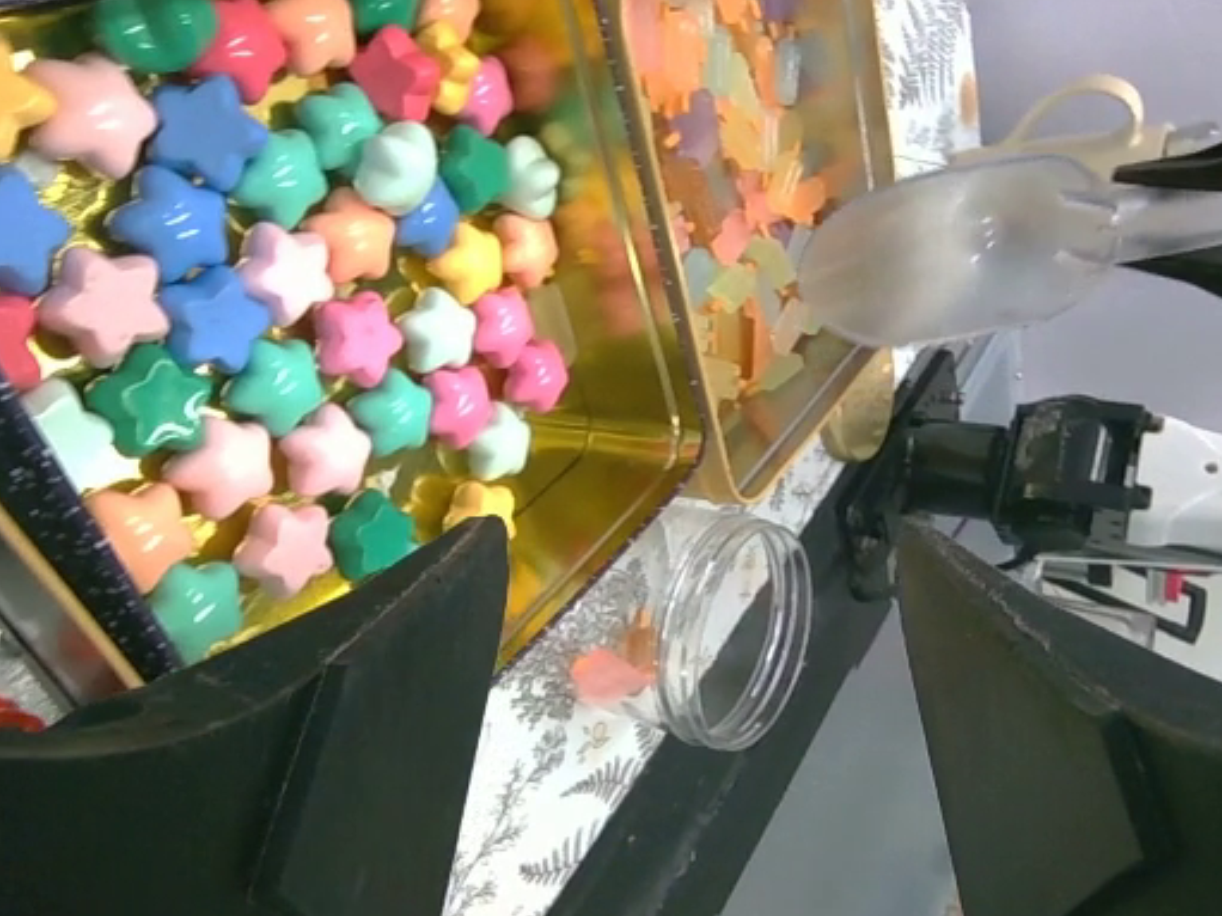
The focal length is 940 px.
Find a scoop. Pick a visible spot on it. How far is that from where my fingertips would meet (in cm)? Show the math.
Where the fingertips would meet: pixel (699, 543), depth ≈ 14.9 cm
Scoop: pixel (948, 254), depth ≈ 31.7 cm
Ahead = object depth - fingertip depth = 31.7 - 14.9 = 16.8 cm
Right of the fingertips ≈ 8.3 cm
Down from the fingertips ≈ -7.7 cm
Straight-line distance = √(ahead² + right² + down²) = √(16.8² + 8.3² + (-7.7)²) = 20.3 cm
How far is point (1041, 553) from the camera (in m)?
0.56
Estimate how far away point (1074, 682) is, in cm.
8.4
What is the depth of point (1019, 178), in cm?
31.5
